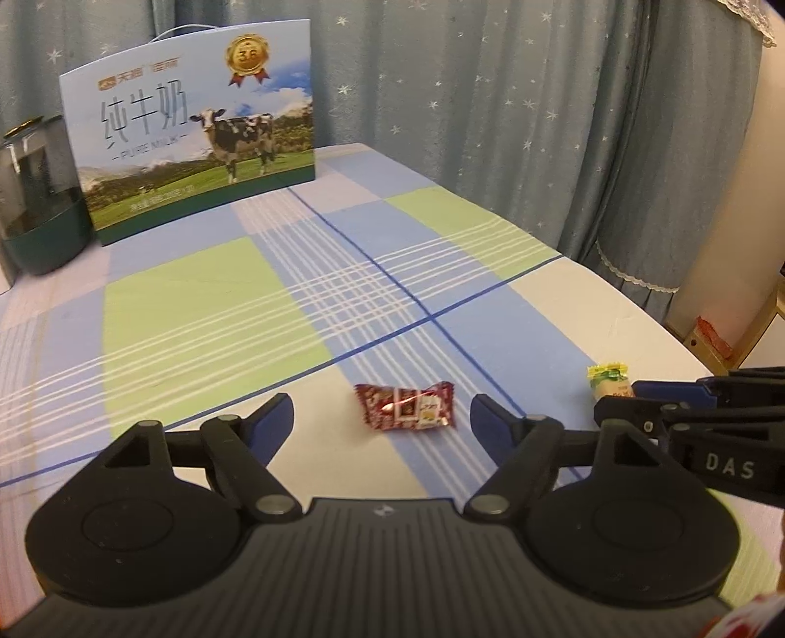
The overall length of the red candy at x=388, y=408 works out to 47mm.
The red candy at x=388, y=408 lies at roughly 181mm from the camera.
